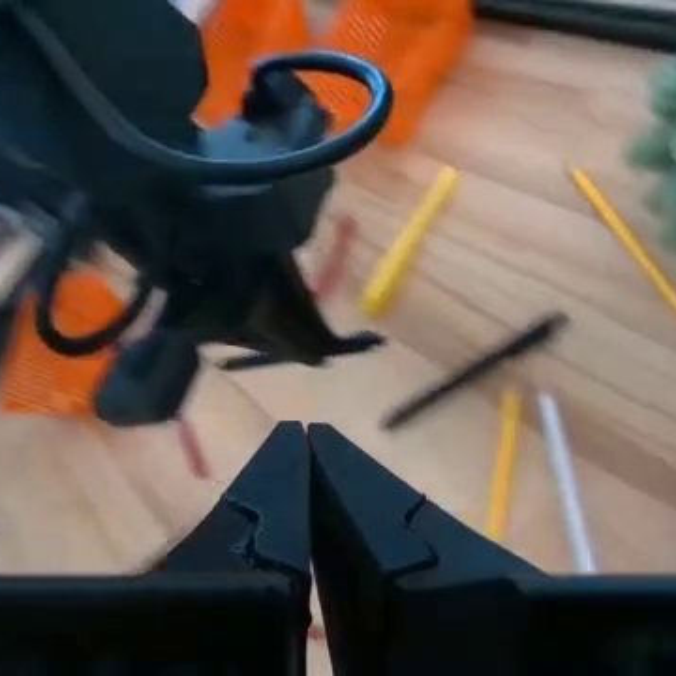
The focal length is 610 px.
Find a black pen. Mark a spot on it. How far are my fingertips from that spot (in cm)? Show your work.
Where the fingertips would meet: at (311, 445), depth ≈ 10.9 cm
Black pen: at (539, 335), depth ≈ 40.4 cm
Forward = object depth - fingertip depth = 40.4 - 10.9 = 29.5 cm
Right of the fingertips ≈ 18.1 cm
Down from the fingertips ≈ -2.3 cm
Straight-line distance = sqrt(forward^2 + right^2 + down^2) = sqrt(29.5^2 + 18.1^2 + (-2.3)^2) = 34.7 cm
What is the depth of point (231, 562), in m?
0.06
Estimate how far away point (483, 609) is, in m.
0.04
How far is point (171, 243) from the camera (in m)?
0.25
